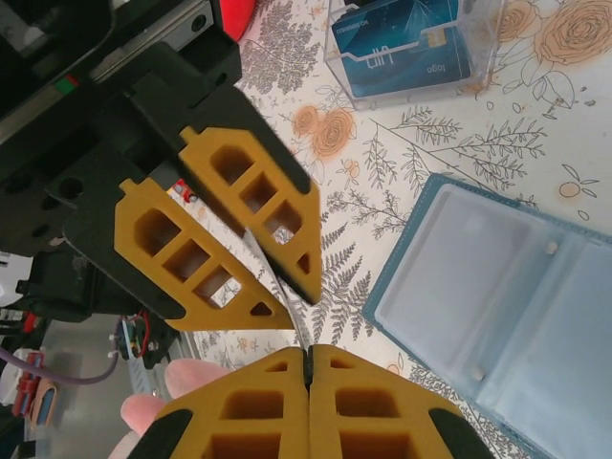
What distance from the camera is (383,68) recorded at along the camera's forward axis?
0.260 metres

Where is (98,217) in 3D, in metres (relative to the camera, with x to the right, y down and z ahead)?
(-0.054, -0.003, 0.096)

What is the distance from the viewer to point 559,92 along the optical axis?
19.9 cm

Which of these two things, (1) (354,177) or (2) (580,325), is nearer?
(2) (580,325)

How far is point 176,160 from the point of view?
11.1 cm

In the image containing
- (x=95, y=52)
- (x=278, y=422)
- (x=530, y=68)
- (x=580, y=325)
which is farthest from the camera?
(x=530, y=68)

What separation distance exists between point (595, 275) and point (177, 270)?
17.4 cm

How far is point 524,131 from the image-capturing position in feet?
0.679

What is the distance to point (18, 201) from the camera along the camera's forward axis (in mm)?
100

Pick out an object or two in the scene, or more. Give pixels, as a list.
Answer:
- clear box (412, 48)

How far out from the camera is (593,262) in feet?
0.546

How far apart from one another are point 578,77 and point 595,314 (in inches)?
4.76

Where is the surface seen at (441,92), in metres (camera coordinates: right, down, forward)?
(0.090, -0.091, 0.250)

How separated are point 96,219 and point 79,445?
627 millimetres

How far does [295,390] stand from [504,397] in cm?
15.8

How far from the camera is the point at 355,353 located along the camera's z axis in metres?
0.254

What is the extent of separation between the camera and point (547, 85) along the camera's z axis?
0.669 ft

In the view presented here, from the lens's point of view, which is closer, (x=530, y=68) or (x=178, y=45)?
(x=178, y=45)
